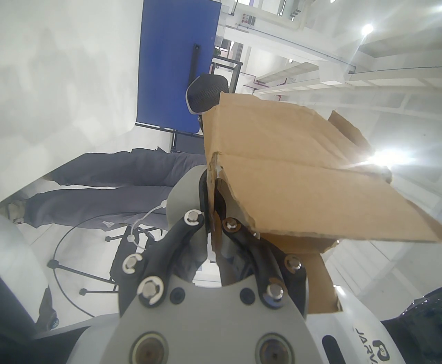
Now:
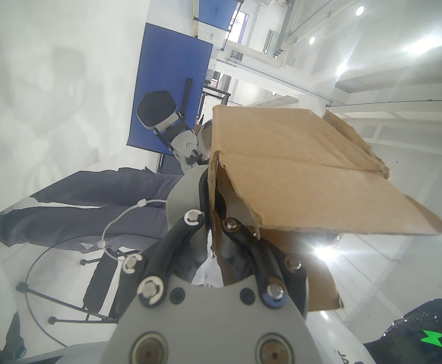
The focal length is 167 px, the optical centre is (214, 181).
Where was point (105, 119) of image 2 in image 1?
[111, 96]
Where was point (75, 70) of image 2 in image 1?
[73, 43]
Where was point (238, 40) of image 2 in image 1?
[249, 2]
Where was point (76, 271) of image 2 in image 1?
[102, 247]
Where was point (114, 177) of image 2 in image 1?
[128, 159]
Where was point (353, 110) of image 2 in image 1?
[379, 77]
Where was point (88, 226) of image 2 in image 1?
[107, 206]
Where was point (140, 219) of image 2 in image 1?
[155, 199]
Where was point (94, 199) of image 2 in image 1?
[111, 180]
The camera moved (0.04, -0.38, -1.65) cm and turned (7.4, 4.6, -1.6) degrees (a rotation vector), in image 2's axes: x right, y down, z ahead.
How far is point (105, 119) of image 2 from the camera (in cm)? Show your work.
Same point in image 1: (111, 96)
Lens distortion: too large to triangulate
Depth ≈ 34.9 cm
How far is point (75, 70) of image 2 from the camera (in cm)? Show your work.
Same point in image 1: (73, 43)
Lens distortion: too large to triangulate
Depth ≈ 22.8 cm
